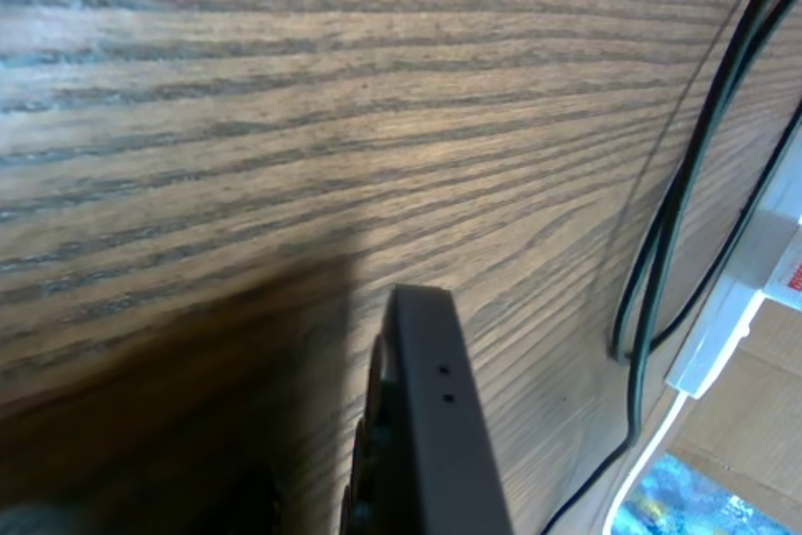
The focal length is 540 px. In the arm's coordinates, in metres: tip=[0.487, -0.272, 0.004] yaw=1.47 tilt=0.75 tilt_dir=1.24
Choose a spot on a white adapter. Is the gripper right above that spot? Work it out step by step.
White adapter: at (797, 254)
Spot straight below the gripper: (304, 453)
Offset right in the image ≈ 0.358 m
Offset up in the image ≈ -0.079 m, ignoring height (the point only appears above the landing spot because of the viewpoint)
Image right, in the arm's axes = (cos(yaw), sin(yaw)) = (cos(1.47), sin(1.47)) = (0.101, 0.995)
Image up, in the arm's axes = (-sin(yaw), cos(yaw)) = (-0.995, 0.101)
Move = offset right × image right + offset up × image up = 0.358 × (0.101, 0.995) + (-0.079) × (-0.995, 0.101) = (0.115, 0.348) m
New position = tip + move = (0.487, -0.272) + (0.115, 0.348) = (0.602, 0.076) m
Distance to move = √(0.115² + 0.348²) = 0.367 m
Lined up (within 0.02 m)? 0.367 ≥ 0.02, so no
